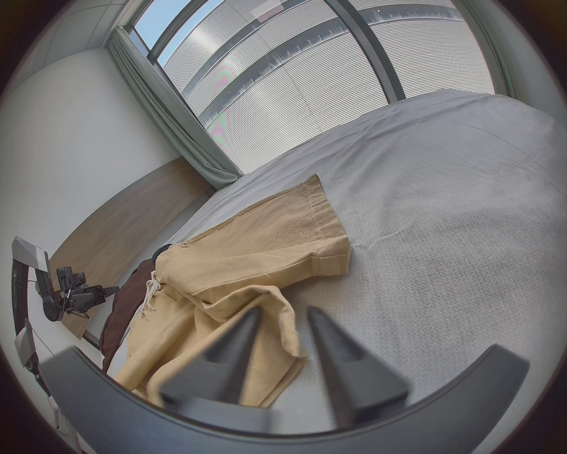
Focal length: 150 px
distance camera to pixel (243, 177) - 111.3 centimetres
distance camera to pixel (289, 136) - 102.8 centimetres
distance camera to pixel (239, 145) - 112.4 centimetres
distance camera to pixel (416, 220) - 9.4 centimetres
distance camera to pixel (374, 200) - 13.9 centimetres
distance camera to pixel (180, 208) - 102.2 centimetres
